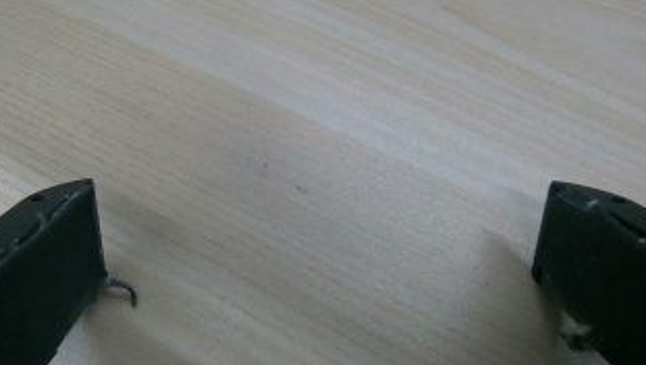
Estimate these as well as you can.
How far into the scene is the spot at pixel <88, 106>, counting from the camera?
A. 113mm
B. 217mm
Answer:
A. 113mm
How far into the scene is the spot at pixel <557, 285>, counting from the camera?
A. 86mm
B. 31mm
C. 52mm
D. 18mm
Answer:
A. 86mm
How far into the scene is the spot at pixel <603, 305>, counting from the camera?
A. 144mm
B. 77mm
Answer:
B. 77mm
How far into the scene is the spot at pixel <52, 266>, counting from the camera?
A. 66mm
B. 118mm
C. 37mm
D. 210mm
Answer:
A. 66mm
How far into the scene is the spot at pixel <590, 129>, counting from the camera?
A. 521mm
B. 1065mm
C. 255mm
D. 125mm
Answer:
D. 125mm
How far into the scene is the spot at pixel <82, 218>, counting from the camera?
A. 18mm
B. 9mm
C. 36mm
D. 74mm
Answer:
D. 74mm
Estimate how far from the lens the spot at pixel <613, 54> is.
A. 136mm
B. 85mm
Answer:
A. 136mm
